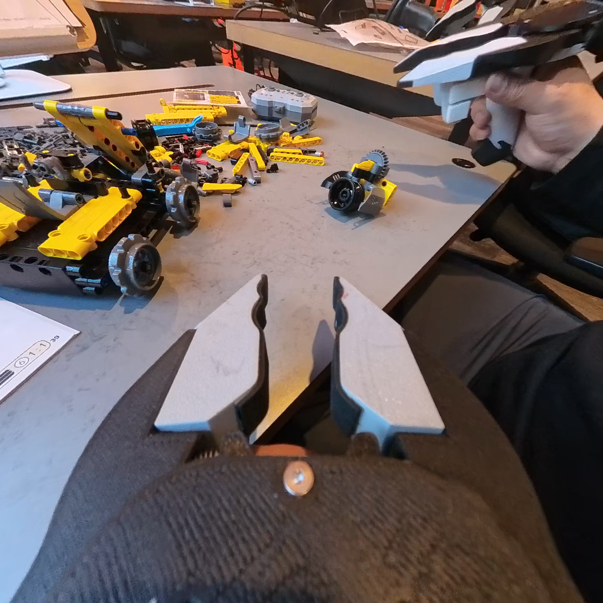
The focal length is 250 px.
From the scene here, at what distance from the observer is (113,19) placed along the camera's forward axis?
138.1 centimetres

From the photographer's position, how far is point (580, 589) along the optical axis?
108 millimetres

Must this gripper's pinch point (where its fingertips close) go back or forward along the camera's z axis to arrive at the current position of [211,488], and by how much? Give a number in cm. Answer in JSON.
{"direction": "back", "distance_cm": 10.4}

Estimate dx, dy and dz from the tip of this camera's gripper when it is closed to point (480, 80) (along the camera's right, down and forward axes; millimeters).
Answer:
(173, -198, 92)

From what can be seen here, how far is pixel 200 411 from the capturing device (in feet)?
0.22

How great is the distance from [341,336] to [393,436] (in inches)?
1.44

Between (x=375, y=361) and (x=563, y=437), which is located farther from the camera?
(x=563, y=437)

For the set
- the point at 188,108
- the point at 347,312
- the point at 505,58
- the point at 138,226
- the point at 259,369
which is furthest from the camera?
the point at 188,108

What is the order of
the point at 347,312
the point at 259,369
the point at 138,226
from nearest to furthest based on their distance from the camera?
the point at 259,369
the point at 347,312
the point at 138,226

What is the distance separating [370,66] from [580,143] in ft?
1.22

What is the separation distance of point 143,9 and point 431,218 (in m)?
1.91

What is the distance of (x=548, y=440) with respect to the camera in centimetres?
14.6

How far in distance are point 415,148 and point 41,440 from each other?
526 millimetres

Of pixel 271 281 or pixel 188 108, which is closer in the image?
pixel 271 281

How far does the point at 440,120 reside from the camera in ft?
1.66

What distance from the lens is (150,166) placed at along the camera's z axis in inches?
7.98

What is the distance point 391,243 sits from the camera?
240mm

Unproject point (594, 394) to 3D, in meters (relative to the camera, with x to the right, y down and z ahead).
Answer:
(0.162, 0.052, 0.140)

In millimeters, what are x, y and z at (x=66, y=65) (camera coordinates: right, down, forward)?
(-1252, -1253, 1345)

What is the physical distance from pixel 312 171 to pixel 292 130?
0.12 meters

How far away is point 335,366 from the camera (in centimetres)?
7.9

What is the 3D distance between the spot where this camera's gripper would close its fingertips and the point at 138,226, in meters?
0.14

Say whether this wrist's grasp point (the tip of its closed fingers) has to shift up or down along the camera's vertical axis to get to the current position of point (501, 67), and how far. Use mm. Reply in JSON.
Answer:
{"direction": "up", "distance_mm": 193}

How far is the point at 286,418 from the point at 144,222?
0.18 metres

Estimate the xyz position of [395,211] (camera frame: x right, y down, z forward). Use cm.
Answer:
(10.4, -9.9, 27.9)

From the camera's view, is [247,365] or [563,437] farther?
[563,437]

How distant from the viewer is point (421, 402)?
2.69 inches
